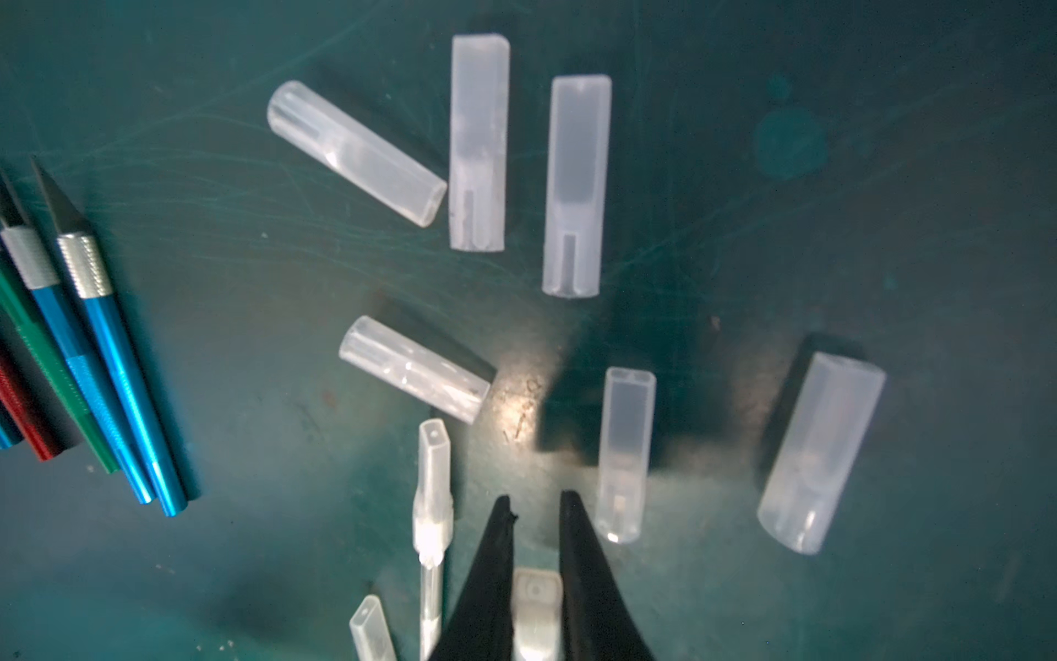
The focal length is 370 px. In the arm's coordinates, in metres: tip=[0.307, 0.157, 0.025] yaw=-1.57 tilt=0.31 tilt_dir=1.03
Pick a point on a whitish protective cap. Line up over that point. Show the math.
Whitish protective cap: pixel (535, 612)
Where the gripper would land: (546, 475)
Error right in the picture ≈ 0.007 m (as if seen from straight overhead; perspective puts the point's pixel left of the landing spot)
Error up in the picture ≈ 0.001 m
Picture right, in the arm's axes = (cos(yaw), sin(yaw)) = (cos(-1.57), sin(-1.57)) = (0.001, -1.000)
Picture up, in the arm's axes = (-sin(yaw), cos(yaw)) = (1.000, 0.001)
Move = error right * picture right + error up * picture up = 0.007 * (0.001, -1.000) + 0.001 * (1.000, 0.001) = (0.001, -0.007) m
Goal = tip + move = (0.307, 0.157) + (0.001, -0.007) = (0.308, 0.150) m
Distance to move = sqrt(0.001^2 + (-0.007)^2) = 0.007 m
Lined up before the move (within 0.02 m)? 0.007 < 0.02, so yes
